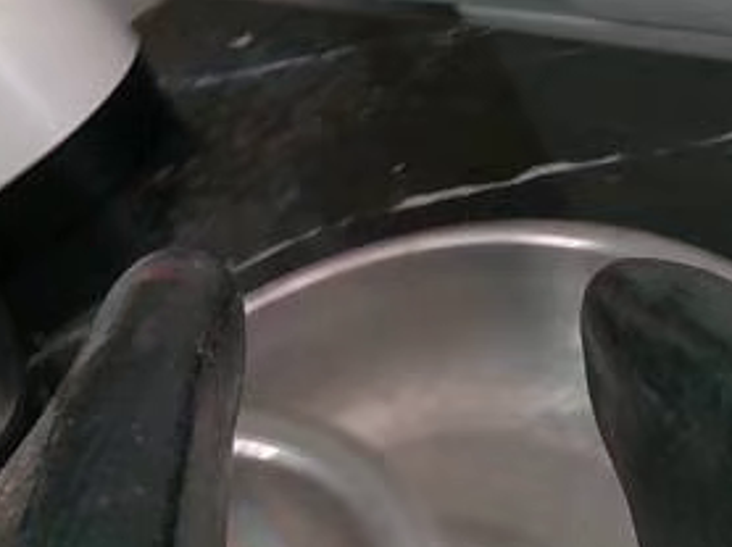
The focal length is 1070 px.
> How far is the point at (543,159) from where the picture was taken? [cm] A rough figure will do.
29 centimeters from the camera.
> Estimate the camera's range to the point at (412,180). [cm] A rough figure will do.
Approximately 32 centimeters.
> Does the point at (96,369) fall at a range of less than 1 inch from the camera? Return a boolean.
False
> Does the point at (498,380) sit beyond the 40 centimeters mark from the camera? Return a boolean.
False
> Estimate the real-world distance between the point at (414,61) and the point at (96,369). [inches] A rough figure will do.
Roughly 12 inches.
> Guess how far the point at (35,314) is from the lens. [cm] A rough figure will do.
It's roughly 36 centimeters from the lens.
